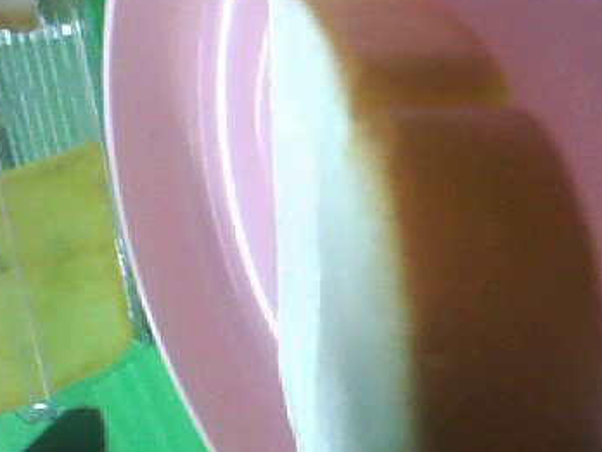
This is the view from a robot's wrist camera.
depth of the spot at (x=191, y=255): 228 mm
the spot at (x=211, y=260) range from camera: 229 mm
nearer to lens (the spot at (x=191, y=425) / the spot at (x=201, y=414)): the spot at (x=201, y=414)
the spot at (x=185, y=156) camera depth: 223 mm
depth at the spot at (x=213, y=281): 230 mm
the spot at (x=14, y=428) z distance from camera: 473 mm
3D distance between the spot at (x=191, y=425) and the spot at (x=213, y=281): 99 mm
